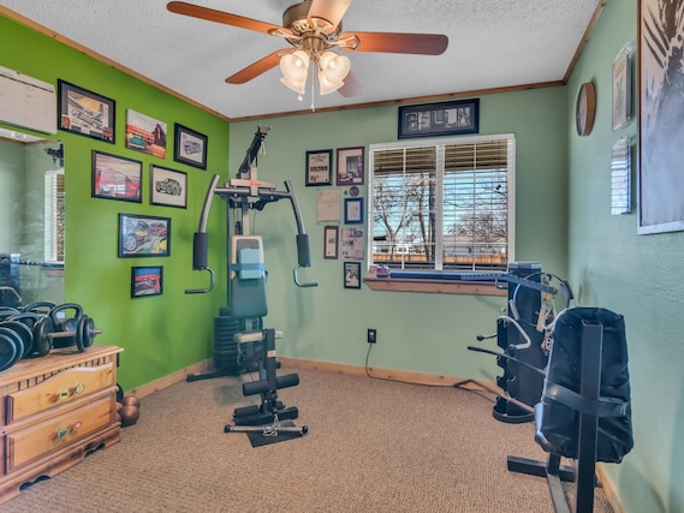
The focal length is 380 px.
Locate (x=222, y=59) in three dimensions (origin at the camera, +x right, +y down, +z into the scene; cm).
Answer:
(-82, -137, 268)

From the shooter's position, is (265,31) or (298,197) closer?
(265,31)

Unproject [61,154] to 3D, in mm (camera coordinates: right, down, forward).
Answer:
(-1778, -651, 2509)

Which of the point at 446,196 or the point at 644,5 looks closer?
the point at 644,5

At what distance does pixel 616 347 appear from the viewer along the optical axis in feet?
4.11

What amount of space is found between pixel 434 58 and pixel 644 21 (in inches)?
54.4

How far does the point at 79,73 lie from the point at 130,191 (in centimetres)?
82

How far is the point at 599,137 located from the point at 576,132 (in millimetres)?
614

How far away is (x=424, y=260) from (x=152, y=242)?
229 cm

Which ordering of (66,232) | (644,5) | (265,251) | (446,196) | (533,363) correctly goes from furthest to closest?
(265,251), (446,196), (66,232), (533,363), (644,5)

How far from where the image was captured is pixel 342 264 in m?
3.58

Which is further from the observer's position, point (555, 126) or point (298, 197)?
point (298, 197)

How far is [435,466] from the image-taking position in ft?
6.73

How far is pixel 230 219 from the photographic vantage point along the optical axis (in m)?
3.99

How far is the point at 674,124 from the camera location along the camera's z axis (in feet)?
3.72

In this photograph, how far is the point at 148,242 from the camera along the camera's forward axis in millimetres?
3136

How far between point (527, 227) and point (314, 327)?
2.10 meters

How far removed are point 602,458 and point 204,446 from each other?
2.04 m

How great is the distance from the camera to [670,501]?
1201mm

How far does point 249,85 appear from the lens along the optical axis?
3.11m

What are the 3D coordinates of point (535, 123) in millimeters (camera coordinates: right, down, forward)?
(1547, -1064, 2976)

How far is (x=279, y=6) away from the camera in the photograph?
6.71 feet

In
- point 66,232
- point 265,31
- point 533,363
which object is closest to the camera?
point 265,31
